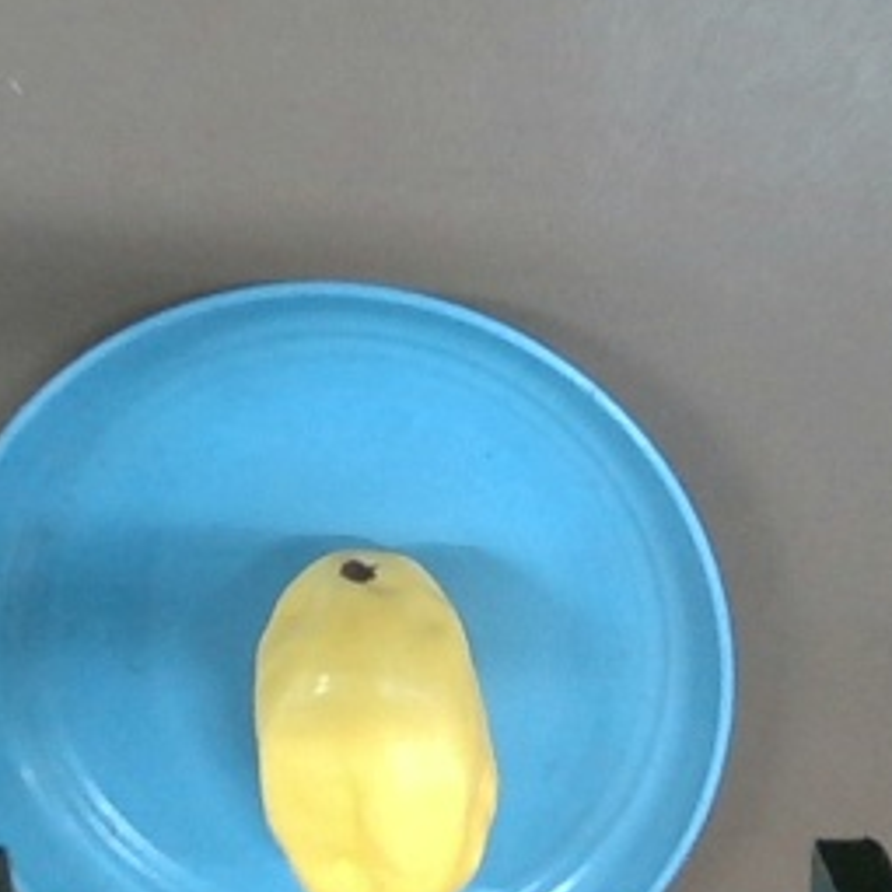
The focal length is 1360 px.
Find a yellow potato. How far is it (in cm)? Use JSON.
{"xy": [376, 760], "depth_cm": 28.6}
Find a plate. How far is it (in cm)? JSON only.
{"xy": [267, 428], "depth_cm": 33.4}
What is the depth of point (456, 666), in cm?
29.6
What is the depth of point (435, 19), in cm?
32.3
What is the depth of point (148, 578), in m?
0.342
